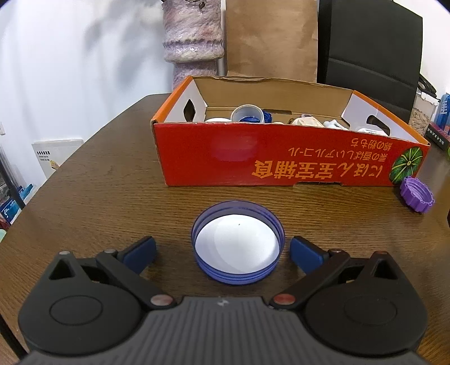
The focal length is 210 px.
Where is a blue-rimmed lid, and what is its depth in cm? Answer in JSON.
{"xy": [230, 223], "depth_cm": 17.0}
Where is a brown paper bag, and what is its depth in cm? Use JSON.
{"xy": [270, 37], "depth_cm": 35.9}
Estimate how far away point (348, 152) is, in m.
0.180
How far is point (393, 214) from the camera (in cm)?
17.8
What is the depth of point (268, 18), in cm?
33.6
